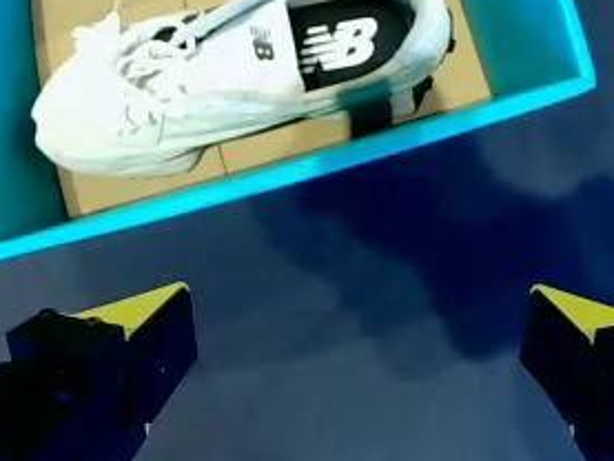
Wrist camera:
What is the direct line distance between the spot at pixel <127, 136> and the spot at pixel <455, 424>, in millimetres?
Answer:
354 millimetres
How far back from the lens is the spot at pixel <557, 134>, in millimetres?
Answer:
334 millimetres
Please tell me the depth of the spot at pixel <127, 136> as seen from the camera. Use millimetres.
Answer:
265 millimetres
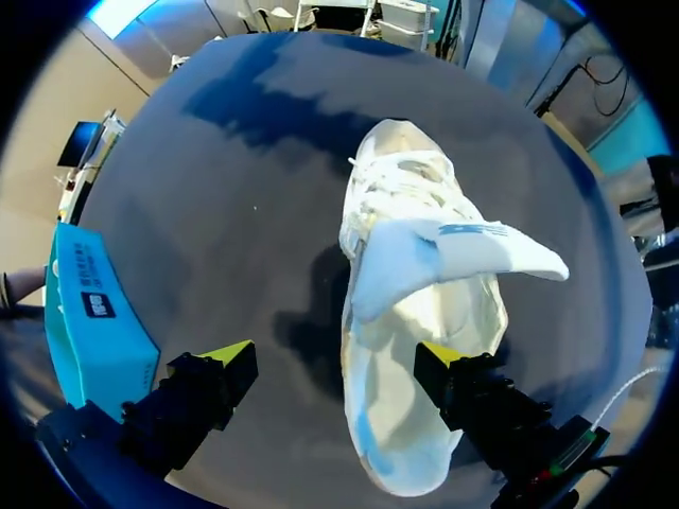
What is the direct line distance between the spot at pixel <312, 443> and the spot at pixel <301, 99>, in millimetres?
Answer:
433 millimetres
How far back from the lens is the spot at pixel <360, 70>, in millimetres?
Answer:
252 millimetres
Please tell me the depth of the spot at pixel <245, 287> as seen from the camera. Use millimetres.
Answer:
219 millimetres
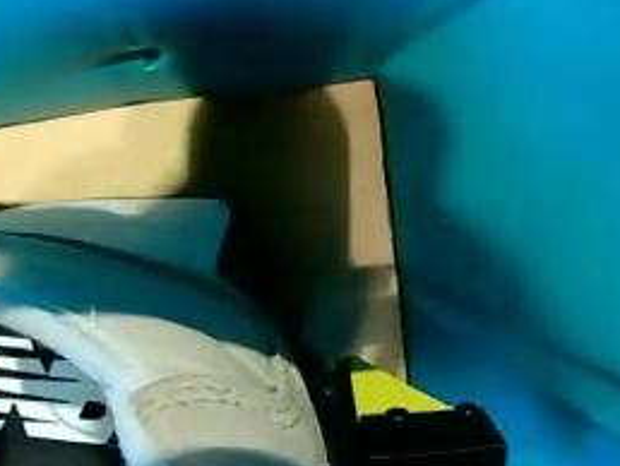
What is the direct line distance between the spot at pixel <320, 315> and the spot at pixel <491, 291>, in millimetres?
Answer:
68 millimetres
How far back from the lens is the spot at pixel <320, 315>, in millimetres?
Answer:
165 millimetres
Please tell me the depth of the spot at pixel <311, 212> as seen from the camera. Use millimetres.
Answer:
161 millimetres
